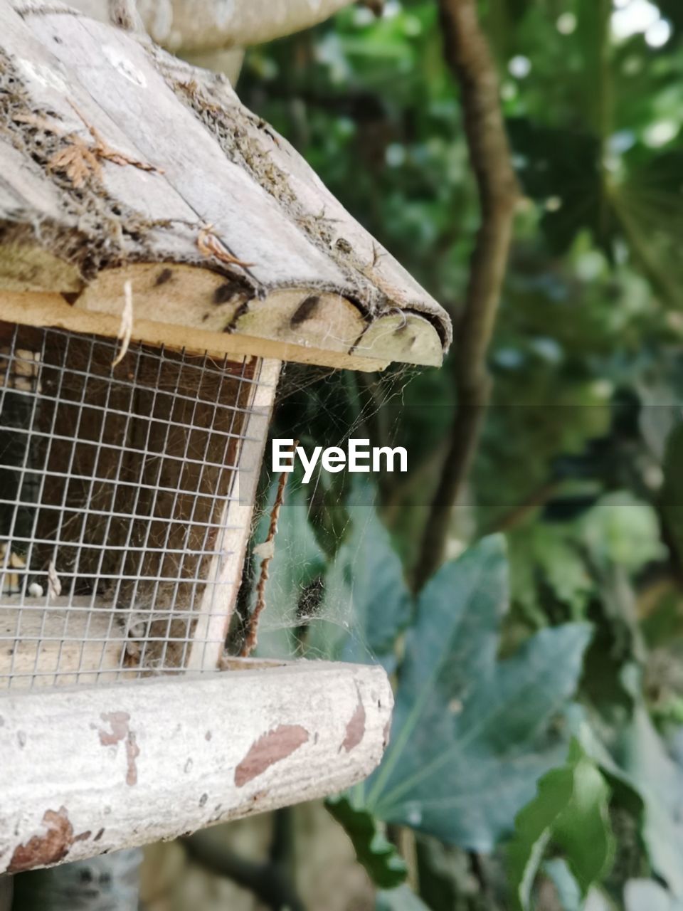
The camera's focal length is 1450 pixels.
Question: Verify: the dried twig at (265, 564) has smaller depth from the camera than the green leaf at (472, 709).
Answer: yes

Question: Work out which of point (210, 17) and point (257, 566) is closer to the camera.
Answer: Of point (257, 566) and point (210, 17), the one nearer the lens is point (257, 566).

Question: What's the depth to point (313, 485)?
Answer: The estimated depth of point (313, 485) from the camera is 24.8 inches.

